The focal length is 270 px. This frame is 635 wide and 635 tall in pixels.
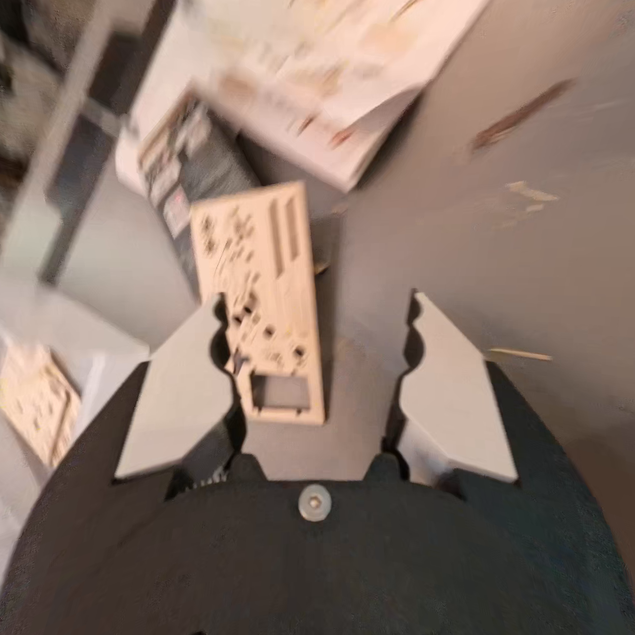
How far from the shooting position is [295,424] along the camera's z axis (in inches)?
7.91

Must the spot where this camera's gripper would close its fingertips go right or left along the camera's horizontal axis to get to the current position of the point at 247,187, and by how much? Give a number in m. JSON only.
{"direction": "left", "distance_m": 0.053}

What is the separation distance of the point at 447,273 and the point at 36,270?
0.518 meters

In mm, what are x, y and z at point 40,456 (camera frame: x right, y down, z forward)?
(-330, 166, 317)

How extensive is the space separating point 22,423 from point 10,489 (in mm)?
75

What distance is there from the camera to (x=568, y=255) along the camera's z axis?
145 mm

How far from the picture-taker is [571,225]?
145mm

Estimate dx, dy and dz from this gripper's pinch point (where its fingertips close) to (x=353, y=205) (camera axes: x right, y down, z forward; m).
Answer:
(0.026, -0.067, 0.045)

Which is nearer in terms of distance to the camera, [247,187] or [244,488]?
[244,488]

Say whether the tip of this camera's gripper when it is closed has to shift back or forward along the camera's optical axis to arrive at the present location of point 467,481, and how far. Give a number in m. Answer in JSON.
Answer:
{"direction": "back", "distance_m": 0.096}

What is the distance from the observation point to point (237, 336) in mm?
203

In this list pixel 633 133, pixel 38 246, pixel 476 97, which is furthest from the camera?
pixel 38 246

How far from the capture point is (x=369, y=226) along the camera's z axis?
0.191 meters

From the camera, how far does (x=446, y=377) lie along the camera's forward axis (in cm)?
8.0

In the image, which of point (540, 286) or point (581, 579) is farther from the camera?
point (540, 286)

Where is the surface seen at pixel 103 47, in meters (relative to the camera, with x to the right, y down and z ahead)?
(-0.283, -0.356, 0.352)

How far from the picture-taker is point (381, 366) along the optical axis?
18.0 cm

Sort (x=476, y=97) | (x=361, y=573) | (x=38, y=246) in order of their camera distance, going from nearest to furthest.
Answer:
1. (x=361, y=573)
2. (x=476, y=97)
3. (x=38, y=246)

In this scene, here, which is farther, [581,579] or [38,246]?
[38,246]

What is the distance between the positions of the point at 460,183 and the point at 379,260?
68 mm

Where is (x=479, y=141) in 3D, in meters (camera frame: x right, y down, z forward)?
(0.100, -0.108, 0.164)

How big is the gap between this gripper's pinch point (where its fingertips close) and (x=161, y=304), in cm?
19.5

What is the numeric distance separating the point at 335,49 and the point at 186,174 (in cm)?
15.2

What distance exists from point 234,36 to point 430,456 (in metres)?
0.294

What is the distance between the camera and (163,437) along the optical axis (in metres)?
0.064

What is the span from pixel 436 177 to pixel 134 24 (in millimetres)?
434

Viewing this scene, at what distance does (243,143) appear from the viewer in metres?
0.242
